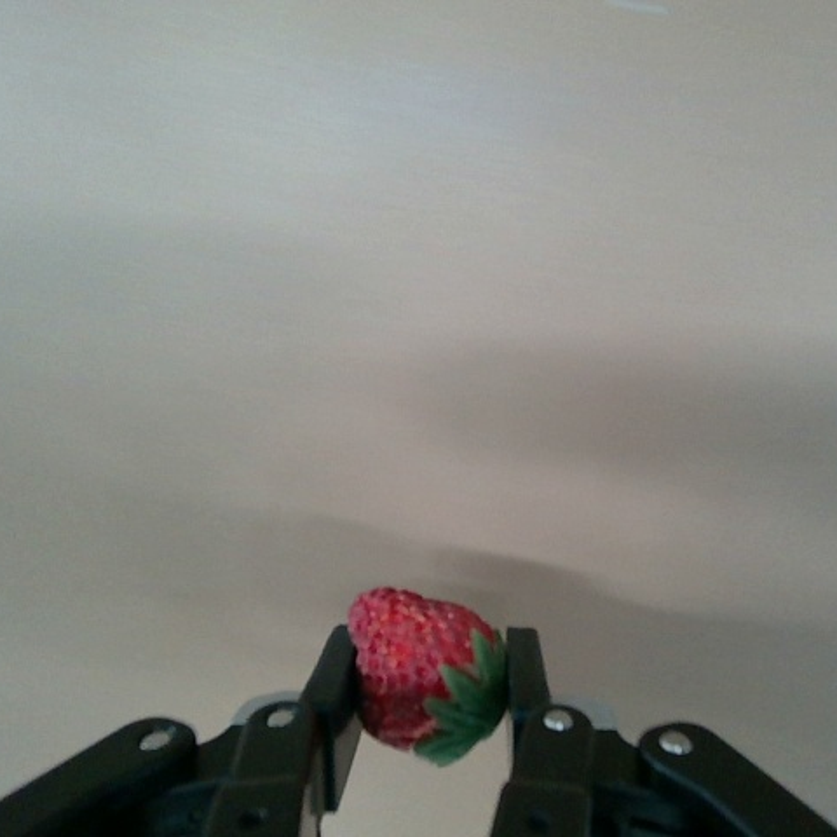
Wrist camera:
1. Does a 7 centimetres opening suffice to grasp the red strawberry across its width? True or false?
True.
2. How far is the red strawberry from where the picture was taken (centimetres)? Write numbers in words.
Thirteen centimetres.
